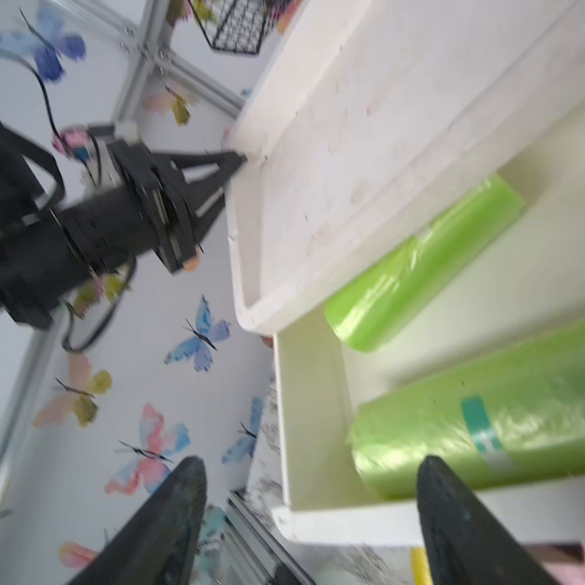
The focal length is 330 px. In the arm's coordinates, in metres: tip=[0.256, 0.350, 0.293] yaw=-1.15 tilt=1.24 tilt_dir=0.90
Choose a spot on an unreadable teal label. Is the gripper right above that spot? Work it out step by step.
Unreadable teal label: at (482, 425)
Spot straight below the gripper: (508, 487)
Offset right in the image ≈ 0.017 m, after correcting for the viewing angle (in raw pixels, the point is left of the landing spot)
Offset up in the image ≈ 0.020 m
Image right, in the arm's axes = (cos(yaw), sin(yaw)) = (cos(-1.15), sin(-1.15)) = (0.408, -0.913)
Image up, in the arm's axes = (-sin(yaw), cos(yaw)) = (0.913, 0.408)
Move = offset right · image right + offset up · image up = 0.017 · (0.408, -0.913) + 0.020 · (0.913, 0.408) = (0.025, -0.007) m
New position = tip + move = (0.256, 0.350) + (0.025, -0.007) = (0.281, 0.343) m
Length of the move = √(0.025² + (-0.007)²) = 0.026 m
Lined up (within 0.02 m)? 0.026 ≥ 0.02, so no
